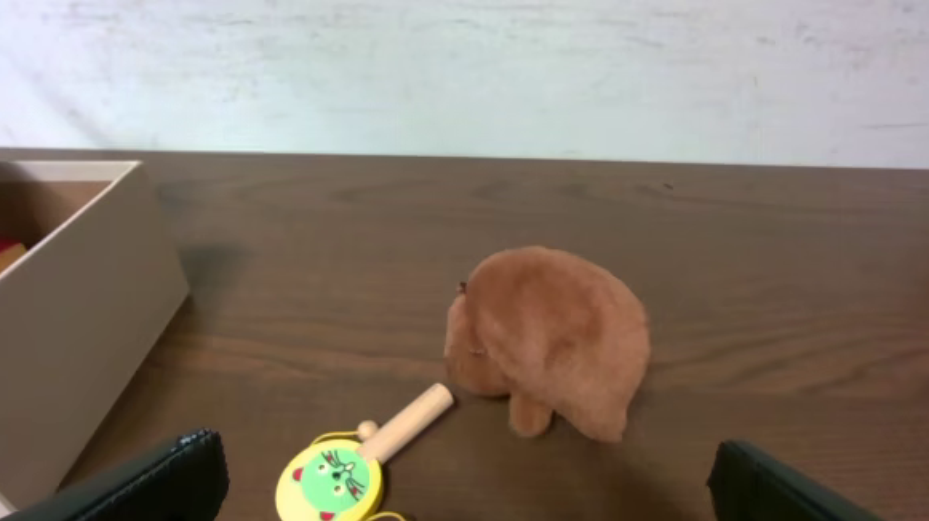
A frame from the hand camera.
Prompt: Advance the TCP 4.3 inches along its approach direction: would it remain short of the square white cardboard box at 61,325?
Response: Yes.

Prompt: Advance the TCP 2 inches along its approach direction: would it remain short of the plush at 549,334?
Response: Yes.

Prompt: If the gripper were to line up with the square white cardboard box at 61,325, would it shift left or right?
Response: Left.

